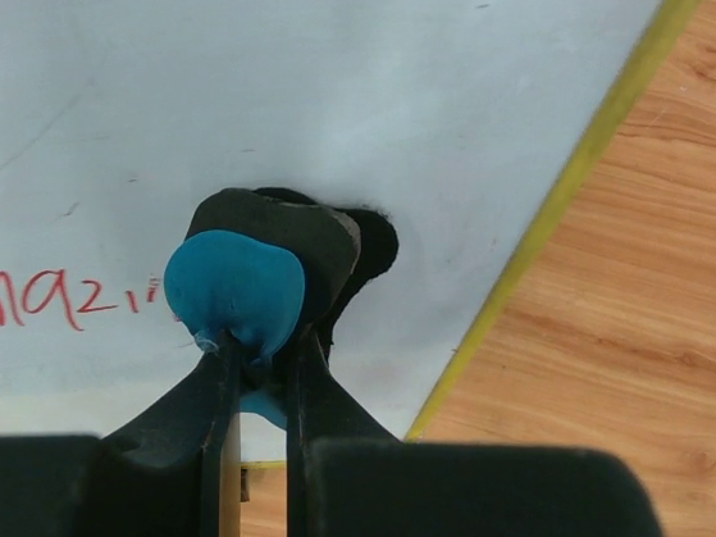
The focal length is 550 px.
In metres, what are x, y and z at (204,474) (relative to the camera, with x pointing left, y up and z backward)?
(0.020, -0.027, -0.071)

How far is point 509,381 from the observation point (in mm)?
314

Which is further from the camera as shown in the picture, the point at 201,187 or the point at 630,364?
the point at 630,364

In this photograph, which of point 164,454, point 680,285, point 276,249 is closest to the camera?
point 164,454

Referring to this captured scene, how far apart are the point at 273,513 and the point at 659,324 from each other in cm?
24.0

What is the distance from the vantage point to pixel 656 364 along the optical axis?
0.333 metres

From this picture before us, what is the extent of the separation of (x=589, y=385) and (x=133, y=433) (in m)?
0.297

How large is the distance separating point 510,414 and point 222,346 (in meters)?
0.231

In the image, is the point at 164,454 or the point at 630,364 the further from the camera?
the point at 630,364

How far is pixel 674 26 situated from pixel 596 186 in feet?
0.340

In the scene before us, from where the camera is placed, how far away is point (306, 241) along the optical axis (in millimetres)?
110

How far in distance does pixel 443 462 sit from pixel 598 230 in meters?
0.318

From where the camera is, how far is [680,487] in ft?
1.102

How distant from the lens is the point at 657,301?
1.092 ft

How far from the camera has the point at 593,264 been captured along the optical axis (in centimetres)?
32.5

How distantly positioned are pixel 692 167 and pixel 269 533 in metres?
0.313

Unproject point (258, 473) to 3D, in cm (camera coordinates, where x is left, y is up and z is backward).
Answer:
(5.3, -10.8, -28.5)

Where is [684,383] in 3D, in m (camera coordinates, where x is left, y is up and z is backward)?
(-0.186, -0.066, -0.337)

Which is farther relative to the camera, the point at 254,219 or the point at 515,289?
the point at 515,289

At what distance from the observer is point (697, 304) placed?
33.8 cm

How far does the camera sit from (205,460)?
72mm

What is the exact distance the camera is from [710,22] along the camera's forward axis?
1.113 feet

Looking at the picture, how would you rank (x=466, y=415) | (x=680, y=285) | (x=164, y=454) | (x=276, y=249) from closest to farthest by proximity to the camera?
(x=164, y=454) < (x=276, y=249) < (x=466, y=415) < (x=680, y=285)
